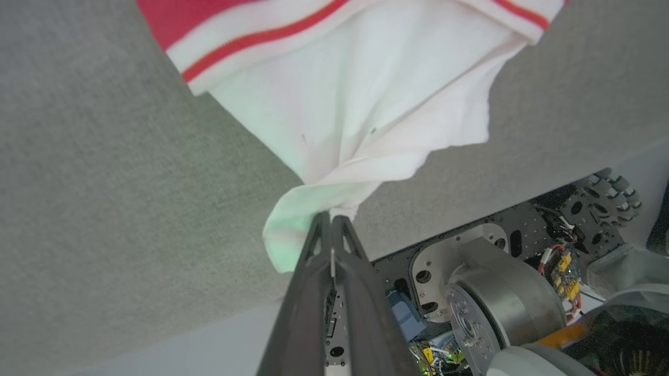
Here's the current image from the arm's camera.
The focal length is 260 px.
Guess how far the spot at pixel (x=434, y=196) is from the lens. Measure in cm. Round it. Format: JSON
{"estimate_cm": 16}
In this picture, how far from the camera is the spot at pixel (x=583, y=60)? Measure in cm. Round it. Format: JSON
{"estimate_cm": 14}
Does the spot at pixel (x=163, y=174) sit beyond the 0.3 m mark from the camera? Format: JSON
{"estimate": false}
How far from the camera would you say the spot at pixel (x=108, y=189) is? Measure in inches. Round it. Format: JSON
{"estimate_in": 5}
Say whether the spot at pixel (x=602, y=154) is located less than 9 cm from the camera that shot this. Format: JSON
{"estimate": false}
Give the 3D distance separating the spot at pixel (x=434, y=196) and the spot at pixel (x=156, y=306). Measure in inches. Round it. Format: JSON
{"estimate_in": 7}
